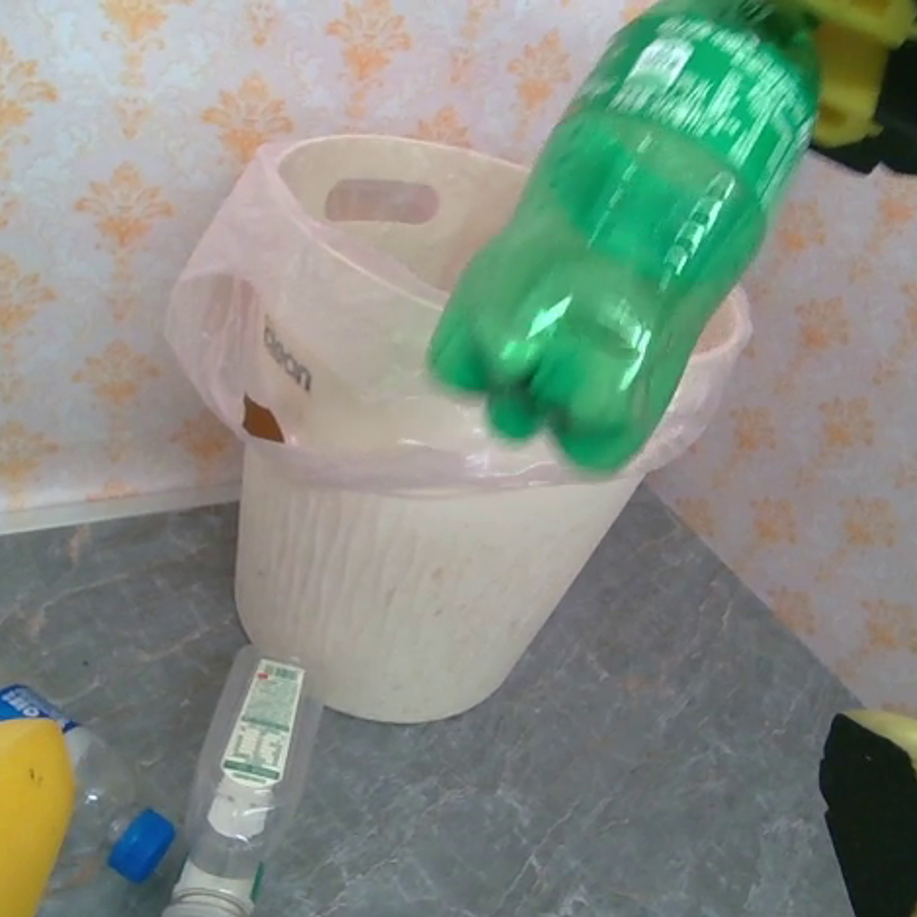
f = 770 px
Follow the gripper's pointing line: does it get within 0.021 m of the bottle seen at [571, 321]? (yes/no) no
The blue cap is the target. How far do I shift sideways and vertically to align? left 0.145 m, down 0.253 m
Looking down the gripper's axis, how far ahead of the tips is the bottle seen at [571, 321]? about 0.100 m
Compute the distance along the gripper's forward axis from the finger tips to the blue cap. about 0.180 m
